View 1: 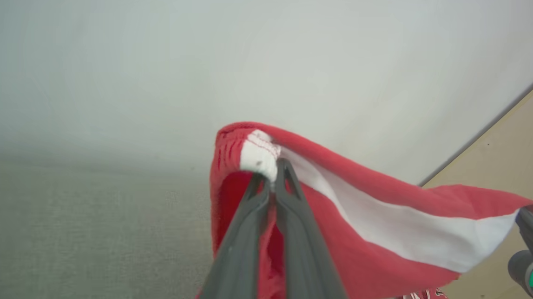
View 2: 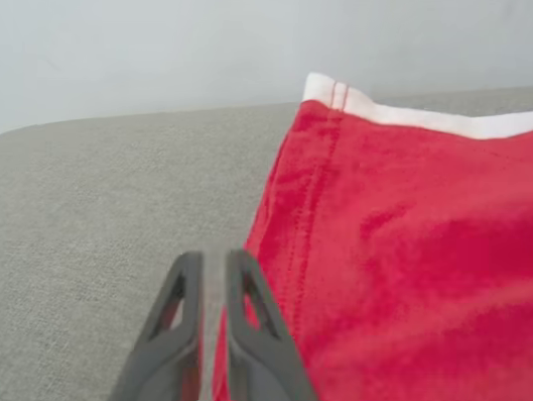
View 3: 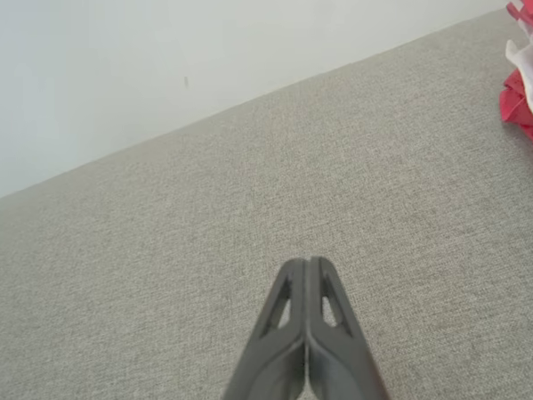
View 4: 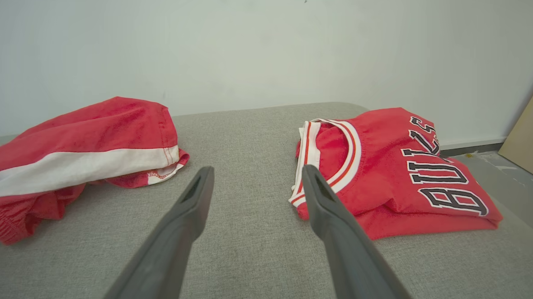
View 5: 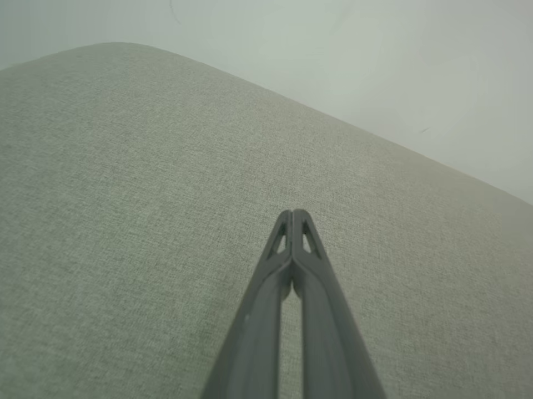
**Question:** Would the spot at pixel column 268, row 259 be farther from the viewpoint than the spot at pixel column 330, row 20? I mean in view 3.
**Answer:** Nope.

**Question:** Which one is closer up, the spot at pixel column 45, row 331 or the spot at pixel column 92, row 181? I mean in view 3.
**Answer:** The spot at pixel column 45, row 331.

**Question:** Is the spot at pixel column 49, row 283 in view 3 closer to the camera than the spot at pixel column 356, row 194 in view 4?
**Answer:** Nope.

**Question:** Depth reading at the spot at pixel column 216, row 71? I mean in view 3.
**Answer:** Approximately 61.3cm.

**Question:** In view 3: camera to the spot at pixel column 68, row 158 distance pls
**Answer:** Approximately 67.3cm.

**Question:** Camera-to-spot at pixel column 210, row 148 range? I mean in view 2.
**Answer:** Approximately 36.8cm.

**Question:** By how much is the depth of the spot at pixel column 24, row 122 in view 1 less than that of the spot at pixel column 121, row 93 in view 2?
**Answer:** 34.3cm.

